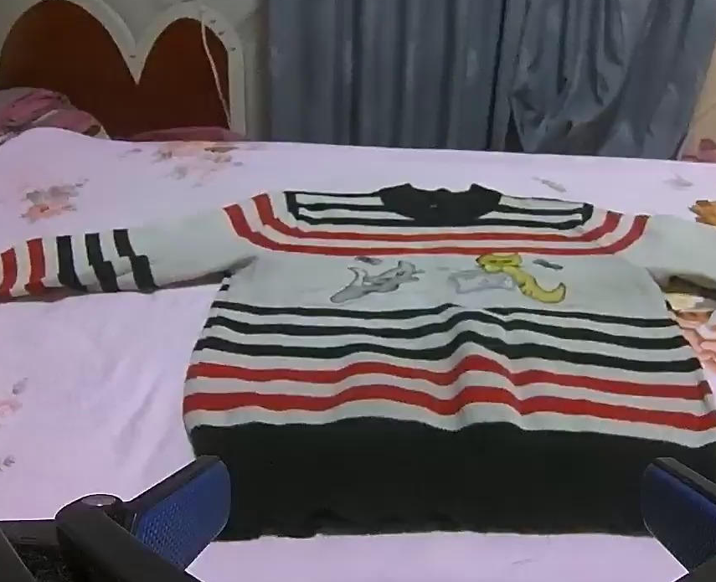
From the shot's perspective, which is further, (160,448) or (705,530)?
(160,448)

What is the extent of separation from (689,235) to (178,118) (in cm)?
177.2

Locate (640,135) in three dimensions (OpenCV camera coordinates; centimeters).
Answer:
(89.0, -51.0, 181.6)

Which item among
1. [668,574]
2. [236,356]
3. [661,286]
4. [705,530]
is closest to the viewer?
[705,530]

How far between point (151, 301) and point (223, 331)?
4.12 inches

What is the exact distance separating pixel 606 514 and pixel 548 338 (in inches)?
7.55

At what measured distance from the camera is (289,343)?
53.1 cm

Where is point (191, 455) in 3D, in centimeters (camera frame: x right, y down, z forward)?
(-12.0, 11.5, 42.4)

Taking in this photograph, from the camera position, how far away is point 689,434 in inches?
16.22

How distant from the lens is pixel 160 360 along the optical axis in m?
0.515

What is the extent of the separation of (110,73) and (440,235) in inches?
69.16

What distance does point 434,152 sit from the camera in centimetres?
99.2

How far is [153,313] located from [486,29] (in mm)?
1605

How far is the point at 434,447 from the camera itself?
419 millimetres

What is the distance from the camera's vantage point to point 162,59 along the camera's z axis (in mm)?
1972

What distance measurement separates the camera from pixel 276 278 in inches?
24.81

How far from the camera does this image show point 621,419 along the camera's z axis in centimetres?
43.2

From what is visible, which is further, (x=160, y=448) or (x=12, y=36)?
(x=12, y=36)

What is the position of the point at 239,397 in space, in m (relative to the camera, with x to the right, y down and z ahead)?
(-0.092, 0.080, 0.468)

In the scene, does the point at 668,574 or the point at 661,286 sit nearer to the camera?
the point at 668,574

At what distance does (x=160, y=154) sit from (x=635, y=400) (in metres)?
0.818

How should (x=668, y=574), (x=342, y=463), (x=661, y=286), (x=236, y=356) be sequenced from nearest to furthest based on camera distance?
(x=668, y=574) < (x=342, y=463) < (x=236, y=356) < (x=661, y=286)

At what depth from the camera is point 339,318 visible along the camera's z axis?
0.569 meters
